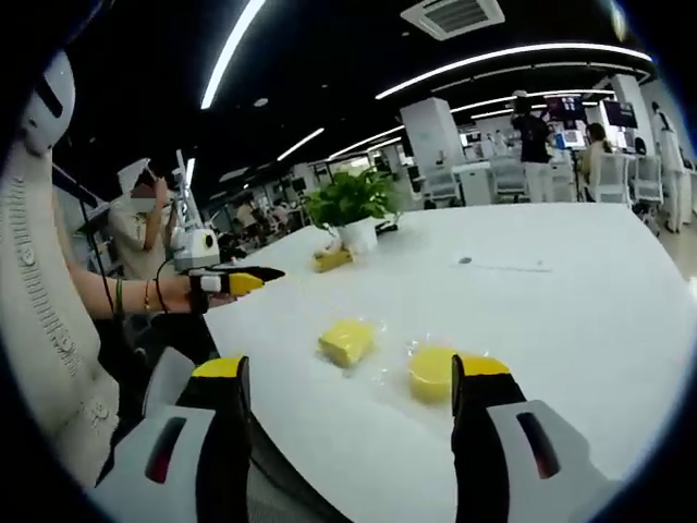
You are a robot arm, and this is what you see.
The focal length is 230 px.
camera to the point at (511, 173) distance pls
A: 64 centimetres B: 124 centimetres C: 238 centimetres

C

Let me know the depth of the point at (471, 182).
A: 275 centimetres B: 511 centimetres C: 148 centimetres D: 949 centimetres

A

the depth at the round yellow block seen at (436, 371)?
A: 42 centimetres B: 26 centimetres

B

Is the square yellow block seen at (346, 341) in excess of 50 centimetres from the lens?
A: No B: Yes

A

